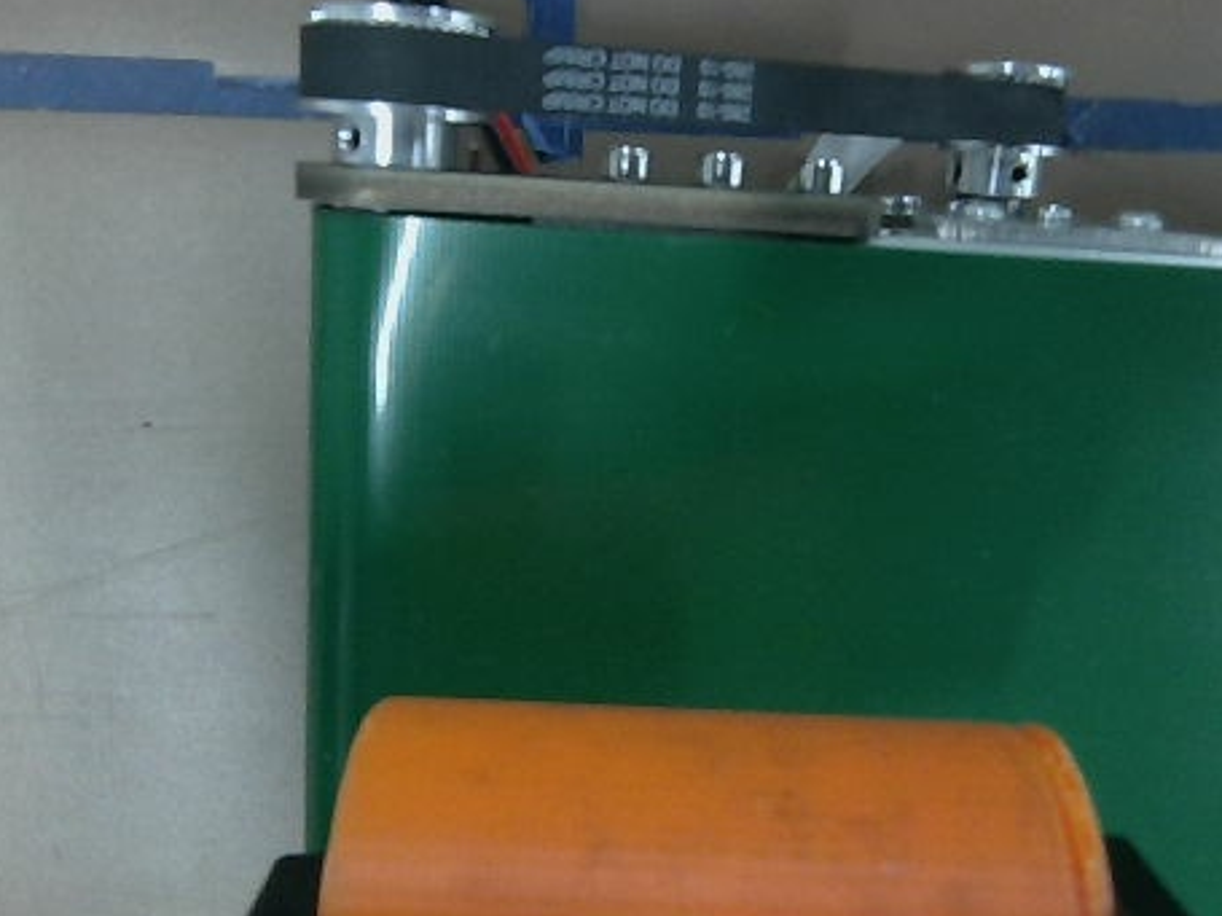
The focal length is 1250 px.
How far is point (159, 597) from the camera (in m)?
0.256
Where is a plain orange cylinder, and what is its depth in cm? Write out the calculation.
Pixel: (570, 887)
Edge pixels: (323, 886), (1107, 886)
Size in the image = 1107 − 323 = 784 px
Physical size ≈ 8.3 cm
Depth = focal length × physical size / size in the image = 1250 × 8.3 / 784 = 13.2 cm
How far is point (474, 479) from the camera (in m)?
0.181
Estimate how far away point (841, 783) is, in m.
0.140
